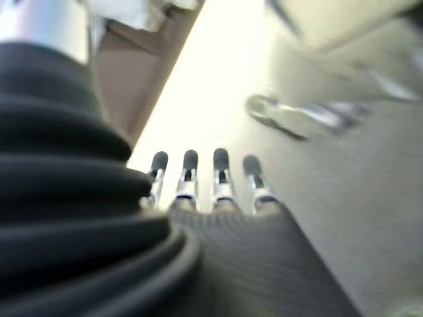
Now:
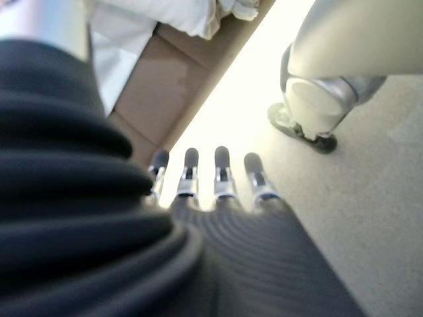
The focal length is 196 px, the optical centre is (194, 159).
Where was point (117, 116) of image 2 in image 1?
hidden
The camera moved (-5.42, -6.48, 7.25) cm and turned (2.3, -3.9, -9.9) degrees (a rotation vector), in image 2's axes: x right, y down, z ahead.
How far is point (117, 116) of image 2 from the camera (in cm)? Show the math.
In image 1: hidden, so can't triangulate
Depth ≈ 48.6 cm
